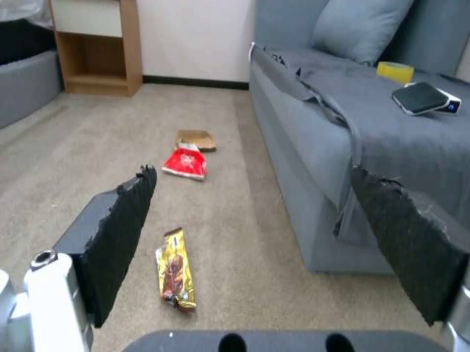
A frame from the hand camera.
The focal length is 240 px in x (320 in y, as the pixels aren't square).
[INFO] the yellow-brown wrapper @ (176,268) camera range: 57 cm
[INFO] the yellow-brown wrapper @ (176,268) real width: 8 cm
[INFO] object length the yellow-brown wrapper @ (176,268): 18 cm
